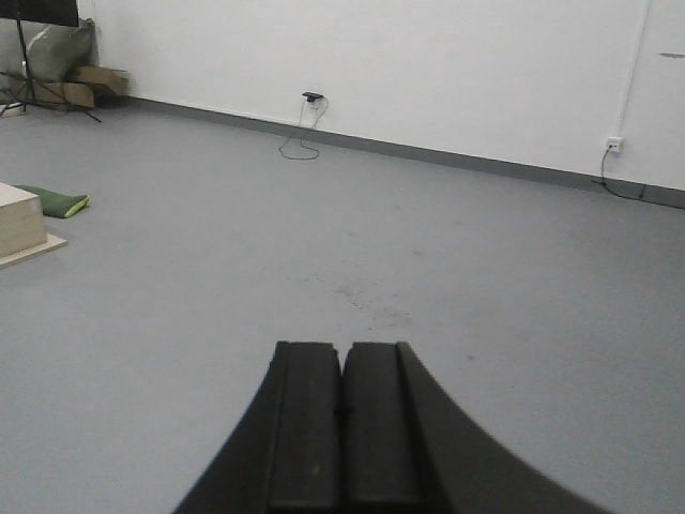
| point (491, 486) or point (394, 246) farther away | point (394, 246) |
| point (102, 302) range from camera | 186 cm |
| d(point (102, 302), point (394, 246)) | 120 cm |
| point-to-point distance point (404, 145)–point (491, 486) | 371 cm |
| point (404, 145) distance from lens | 371 cm |
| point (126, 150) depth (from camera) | 364 cm |
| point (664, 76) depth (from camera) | 283 cm |
